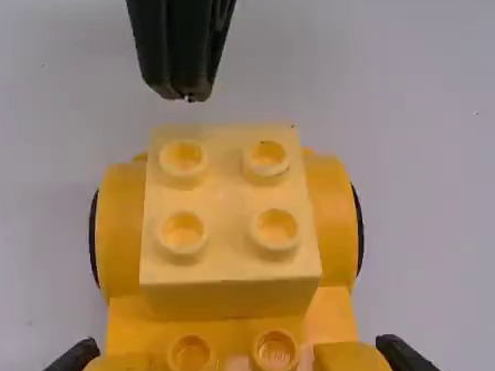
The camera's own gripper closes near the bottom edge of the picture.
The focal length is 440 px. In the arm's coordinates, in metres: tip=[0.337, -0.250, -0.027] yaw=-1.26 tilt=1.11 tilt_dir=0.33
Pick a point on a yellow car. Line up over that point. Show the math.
Yellow car: pixel (229, 294)
Spot straight below the gripper: (240, 361)
Offset right in the image ≈ -0.001 m
Offset up in the image ≈ 0.004 m
Image right, in the arm's axes = (cos(yaw), sin(yaw)) = (cos(-1.26), sin(-1.26)) = (0.306, -0.952)
Image up, in the arm's axes = (-sin(yaw), cos(yaw)) = (0.952, 0.306)
Move = offset right × image right + offset up × image up = -0.001 × (0.306, -0.952) + 0.004 × (0.952, 0.306) = (0.004, 0.002) m
Target = tip + move = (0.337, -0.250) + (0.004, 0.002) = (0.341, -0.248) m
Length of the move = √(0.004² + 0.002²) = 0.004 m
Lined up to begin with (within 0.02 m)? 0.004 < 0.02, so yes
